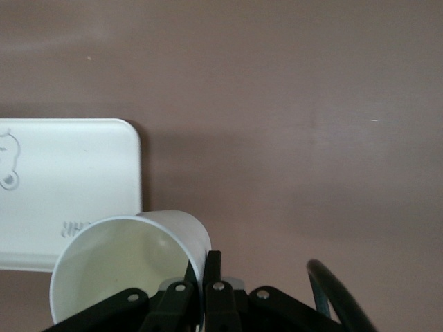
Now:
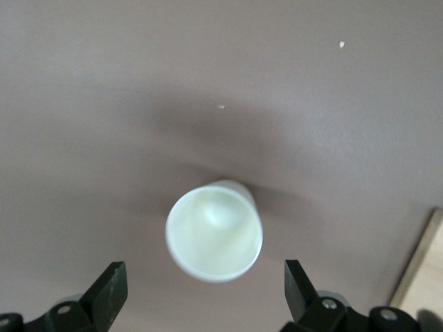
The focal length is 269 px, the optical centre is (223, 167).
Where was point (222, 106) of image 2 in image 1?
[375, 120]
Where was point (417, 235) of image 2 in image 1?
out of view
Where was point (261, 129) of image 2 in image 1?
[412, 130]
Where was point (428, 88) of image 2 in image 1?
out of view
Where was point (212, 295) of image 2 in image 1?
[397, 279]
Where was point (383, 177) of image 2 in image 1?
out of view
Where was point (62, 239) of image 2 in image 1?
[248, 268]
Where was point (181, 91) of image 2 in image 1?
[338, 115]
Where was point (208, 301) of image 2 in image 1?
[395, 285]
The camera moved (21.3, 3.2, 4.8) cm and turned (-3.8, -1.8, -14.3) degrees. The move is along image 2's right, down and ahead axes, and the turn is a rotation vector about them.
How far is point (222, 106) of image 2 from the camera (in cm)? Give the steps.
In image 1: (375, 120)
Lens distortion: small
Without the rotation = (375, 120) rotated by (3.8, 1.8, 14.3) degrees = (397, 142)
Shift in x = 397 - 222 = 175 px
Pixels from centre = 397 - 223 = 174 px
Depth = (focal length * move right - pixels from centre * move ahead) / shift = (269 * 21.3 - 174 * 4.8) / 175 = (5729.7 - 835.2) / 175 = 4894.5 / 175 = 28.0 cm
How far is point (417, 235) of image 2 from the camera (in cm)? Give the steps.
In image 1: out of view, so can't triangulate
Estimated depth: about 26.2 cm
